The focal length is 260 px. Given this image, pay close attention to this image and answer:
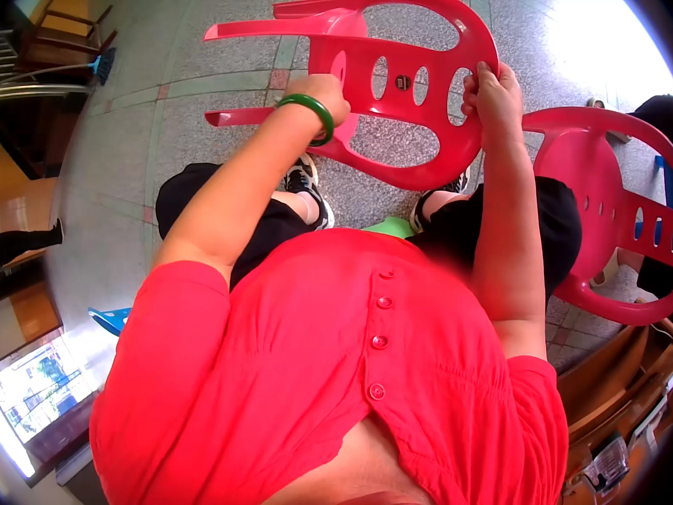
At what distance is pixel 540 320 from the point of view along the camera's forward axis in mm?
226

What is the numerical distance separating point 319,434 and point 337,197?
2.242 ft

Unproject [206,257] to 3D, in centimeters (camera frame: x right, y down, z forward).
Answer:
(-12.6, 0.5, 22.8)

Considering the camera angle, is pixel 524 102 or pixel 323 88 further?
pixel 524 102

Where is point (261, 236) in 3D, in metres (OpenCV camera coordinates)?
(-0.125, -0.026, 0.417)

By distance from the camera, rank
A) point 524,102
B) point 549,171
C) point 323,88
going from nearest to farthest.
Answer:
point 323,88 → point 549,171 → point 524,102

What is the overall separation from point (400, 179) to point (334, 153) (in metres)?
0.261

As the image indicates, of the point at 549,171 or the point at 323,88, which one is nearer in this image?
the point at 323,88

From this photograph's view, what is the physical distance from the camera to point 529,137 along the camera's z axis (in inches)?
21.75

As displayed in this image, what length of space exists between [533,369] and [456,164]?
10.96 inches

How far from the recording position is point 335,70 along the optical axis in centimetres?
33.8

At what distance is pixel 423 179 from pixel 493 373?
32.4 centimetres

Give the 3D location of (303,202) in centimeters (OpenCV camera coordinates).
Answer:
(-8.4, -12.7, 64.9)

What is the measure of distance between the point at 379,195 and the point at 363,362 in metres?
0.614

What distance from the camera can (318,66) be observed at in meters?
0.368

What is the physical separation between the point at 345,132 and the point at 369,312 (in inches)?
20.71

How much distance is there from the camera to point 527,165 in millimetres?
212

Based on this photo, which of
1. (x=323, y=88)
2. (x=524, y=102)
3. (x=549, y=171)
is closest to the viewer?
(x=323, y=88)

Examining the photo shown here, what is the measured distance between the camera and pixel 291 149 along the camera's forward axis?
0.257m

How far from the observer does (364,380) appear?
0.161 meters

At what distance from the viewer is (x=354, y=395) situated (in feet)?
0.511

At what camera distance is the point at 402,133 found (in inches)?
26.15
